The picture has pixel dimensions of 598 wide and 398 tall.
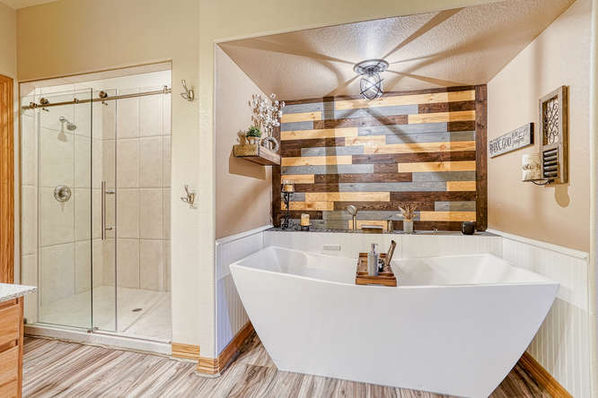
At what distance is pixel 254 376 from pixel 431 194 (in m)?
2.31

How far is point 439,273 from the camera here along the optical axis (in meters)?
2.35

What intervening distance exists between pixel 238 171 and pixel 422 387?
80.1 inches

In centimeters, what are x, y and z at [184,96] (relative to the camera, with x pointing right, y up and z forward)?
(-88, 79, 211)

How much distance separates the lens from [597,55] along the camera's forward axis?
1.44 m

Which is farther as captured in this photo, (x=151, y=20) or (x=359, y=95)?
(x=359, y=95)

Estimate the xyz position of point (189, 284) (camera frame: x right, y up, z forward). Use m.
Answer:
(-0.85, -0.66, 2.14)

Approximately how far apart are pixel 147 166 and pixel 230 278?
2.15m

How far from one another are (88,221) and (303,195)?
220cm

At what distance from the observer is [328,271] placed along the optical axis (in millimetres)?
2477

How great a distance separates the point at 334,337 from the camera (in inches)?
68.9

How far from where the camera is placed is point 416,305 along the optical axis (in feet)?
5.09

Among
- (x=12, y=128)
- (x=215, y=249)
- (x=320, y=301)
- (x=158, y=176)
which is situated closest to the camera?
(x=320, y=301)

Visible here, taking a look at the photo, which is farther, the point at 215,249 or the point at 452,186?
the point at 452,186

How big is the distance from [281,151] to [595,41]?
98.8 inches

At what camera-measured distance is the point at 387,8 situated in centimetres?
172

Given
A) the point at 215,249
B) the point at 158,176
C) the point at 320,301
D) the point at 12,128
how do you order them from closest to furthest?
the point at 320,301, the point at 215,249, the point at 12,128, the point at 158,176

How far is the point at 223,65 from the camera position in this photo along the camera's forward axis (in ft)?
6.91

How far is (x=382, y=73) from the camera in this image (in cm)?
248

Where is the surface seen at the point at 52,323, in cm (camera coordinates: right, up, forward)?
(-225, -114, 252)

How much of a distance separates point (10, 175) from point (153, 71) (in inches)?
63.6

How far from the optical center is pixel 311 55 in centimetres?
215
